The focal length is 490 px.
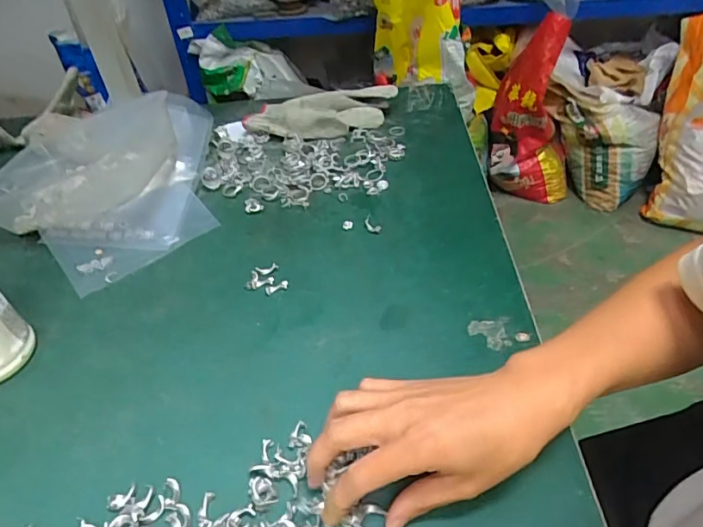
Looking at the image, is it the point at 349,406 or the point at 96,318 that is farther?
the point at 96,318

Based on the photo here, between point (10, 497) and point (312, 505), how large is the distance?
0.198 meters

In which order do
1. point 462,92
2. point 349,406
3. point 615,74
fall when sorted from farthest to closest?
point 615,74 > point 462,92 > point 349,406

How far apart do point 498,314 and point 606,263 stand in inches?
53.26

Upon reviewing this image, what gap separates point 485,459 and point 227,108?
0.631 metres

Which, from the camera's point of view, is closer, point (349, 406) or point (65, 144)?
point (349, 406)

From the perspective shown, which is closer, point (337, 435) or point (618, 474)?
point (337, 435)

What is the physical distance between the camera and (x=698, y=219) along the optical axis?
1.559m

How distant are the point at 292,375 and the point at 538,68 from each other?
1.444 meters

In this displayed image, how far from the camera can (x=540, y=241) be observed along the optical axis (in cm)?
162.9

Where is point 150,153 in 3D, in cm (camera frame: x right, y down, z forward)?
(-22.7, -12.4, 55.6)

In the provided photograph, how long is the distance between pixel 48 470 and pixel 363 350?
0.755 ft

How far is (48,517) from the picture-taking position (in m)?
0.306

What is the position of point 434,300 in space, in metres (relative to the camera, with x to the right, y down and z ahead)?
(0.071, 0.031, 0.420)

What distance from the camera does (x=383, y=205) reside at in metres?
0.530

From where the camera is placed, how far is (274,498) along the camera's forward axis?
301mm

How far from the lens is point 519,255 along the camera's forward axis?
159.2 cm

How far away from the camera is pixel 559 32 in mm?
1427

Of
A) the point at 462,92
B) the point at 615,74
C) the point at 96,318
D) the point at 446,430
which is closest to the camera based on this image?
the point at 446,430

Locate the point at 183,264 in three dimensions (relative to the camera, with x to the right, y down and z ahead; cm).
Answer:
(-16.2, 0.1, 47.6)

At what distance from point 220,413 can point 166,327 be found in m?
0.107

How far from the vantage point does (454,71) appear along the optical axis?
4.739 ft

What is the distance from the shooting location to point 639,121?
159.8 cm
